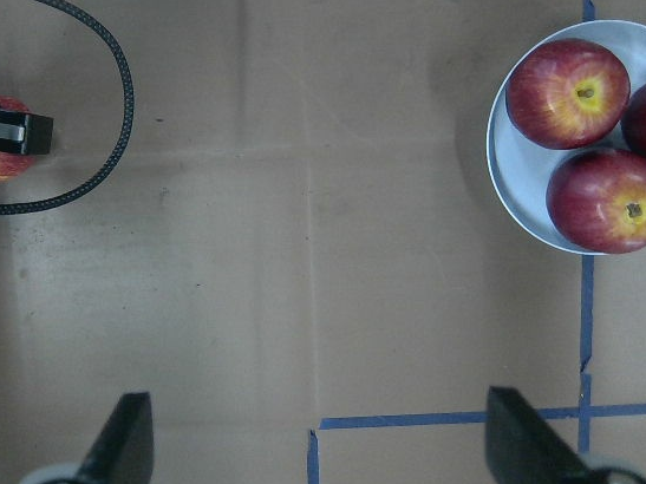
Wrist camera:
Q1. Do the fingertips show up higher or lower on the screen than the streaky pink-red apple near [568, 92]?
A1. lower

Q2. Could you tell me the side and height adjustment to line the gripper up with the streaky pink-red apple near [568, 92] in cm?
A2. right 18.5 centimeters / up 11.3 centimeters

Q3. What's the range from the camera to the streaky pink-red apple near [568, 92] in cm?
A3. 37.2 centimeters

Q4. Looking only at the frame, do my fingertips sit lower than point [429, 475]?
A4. no

